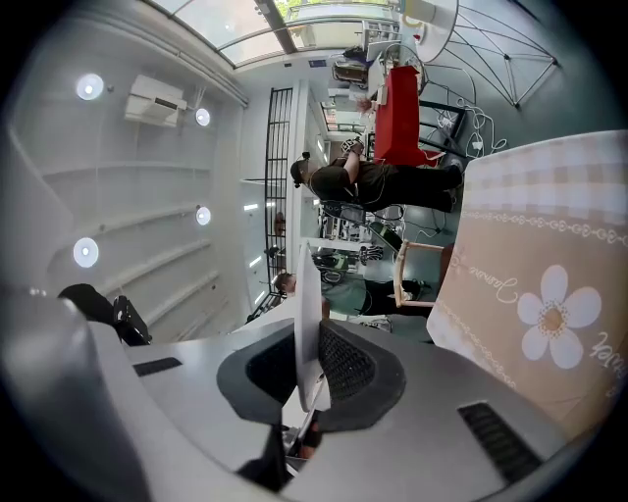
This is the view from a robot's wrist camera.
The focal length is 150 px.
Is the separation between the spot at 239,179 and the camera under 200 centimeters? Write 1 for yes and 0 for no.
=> 0
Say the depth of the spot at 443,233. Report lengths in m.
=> 1.212 meters.
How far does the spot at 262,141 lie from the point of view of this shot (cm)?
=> 433.0 centimeters.
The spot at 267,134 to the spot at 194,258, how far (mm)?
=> 5145 millimeters.
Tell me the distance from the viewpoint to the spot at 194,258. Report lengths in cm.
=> 477.3 centimeters.
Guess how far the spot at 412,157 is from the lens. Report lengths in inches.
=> 34.4 inches.
